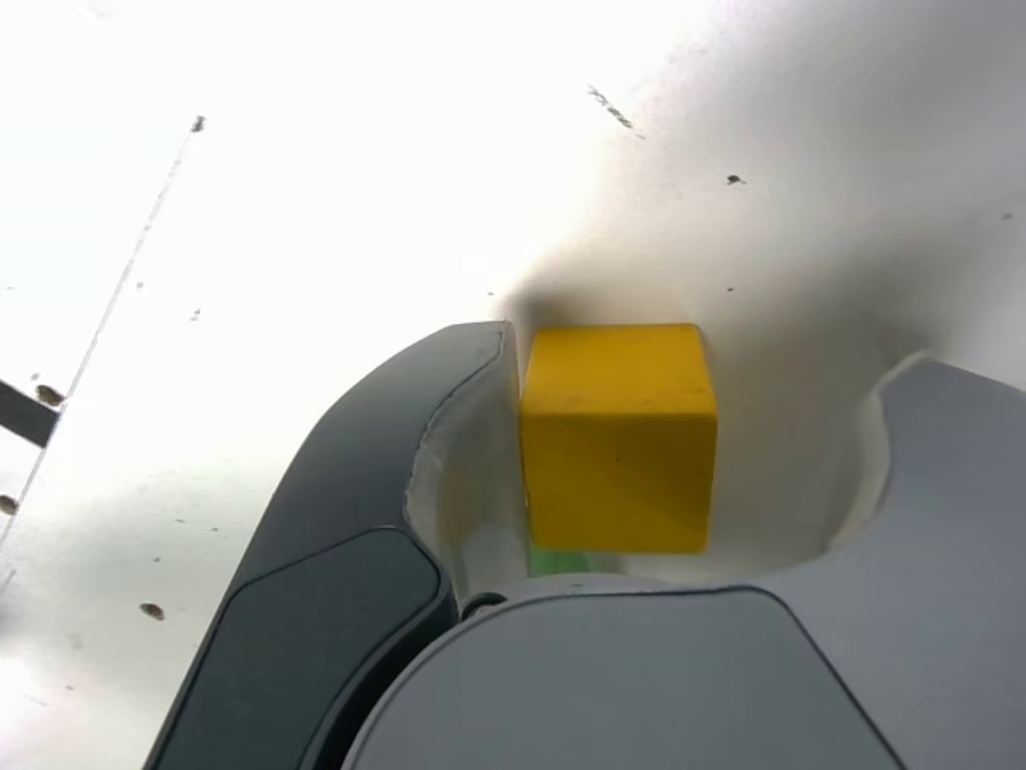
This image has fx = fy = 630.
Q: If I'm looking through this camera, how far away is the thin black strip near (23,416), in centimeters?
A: Roughly 20.6 centimeters from the viewpoint.
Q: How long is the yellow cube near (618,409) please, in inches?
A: 2.1 inches end to end.
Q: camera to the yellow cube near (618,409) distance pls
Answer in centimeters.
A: Maybe 12.3 centimeters.
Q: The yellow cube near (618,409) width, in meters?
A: I'd estimate 0.038 meters.
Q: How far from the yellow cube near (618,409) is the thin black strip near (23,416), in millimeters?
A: Best guess: 200 millimeters.
